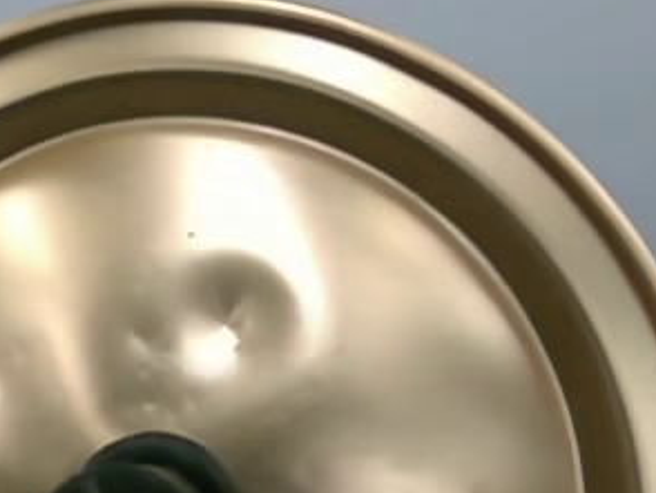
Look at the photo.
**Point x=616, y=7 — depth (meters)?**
approx. 0.473 m

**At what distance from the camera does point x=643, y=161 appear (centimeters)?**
approx. 48.6 cm

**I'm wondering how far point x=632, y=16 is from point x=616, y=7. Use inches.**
approx. 0.4 in

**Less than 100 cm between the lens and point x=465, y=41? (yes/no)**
yes

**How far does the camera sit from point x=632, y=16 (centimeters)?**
approx. 47.4 cm

